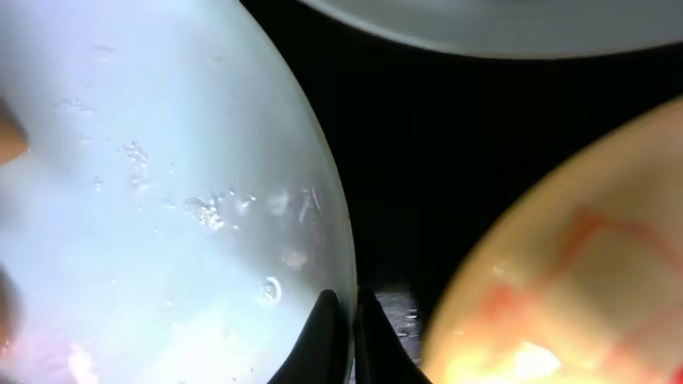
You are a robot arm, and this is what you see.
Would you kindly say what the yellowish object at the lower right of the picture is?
It looks like a plate or shallow dish with red smears on it.
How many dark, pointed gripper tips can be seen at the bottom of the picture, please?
There are two dark gripper tips.
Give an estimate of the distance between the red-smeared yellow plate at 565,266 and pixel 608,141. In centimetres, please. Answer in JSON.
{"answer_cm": 3}
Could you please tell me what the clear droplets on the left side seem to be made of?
Water or another clear liquid
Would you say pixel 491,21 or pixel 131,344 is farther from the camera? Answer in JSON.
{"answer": "pixel 131,344"}
